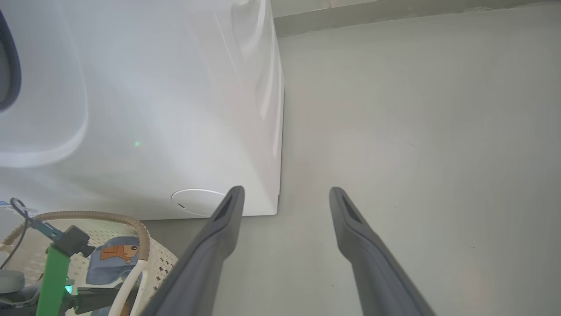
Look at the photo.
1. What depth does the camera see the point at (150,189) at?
approximately 29.1cm
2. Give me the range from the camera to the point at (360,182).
approximately 37.6cm
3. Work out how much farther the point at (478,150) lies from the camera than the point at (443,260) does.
approximately 9.1cm
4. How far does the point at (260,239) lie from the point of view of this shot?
approximately 34.8cm
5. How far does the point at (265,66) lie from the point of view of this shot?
approximately 34.2cm
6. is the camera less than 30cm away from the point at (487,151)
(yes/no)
no
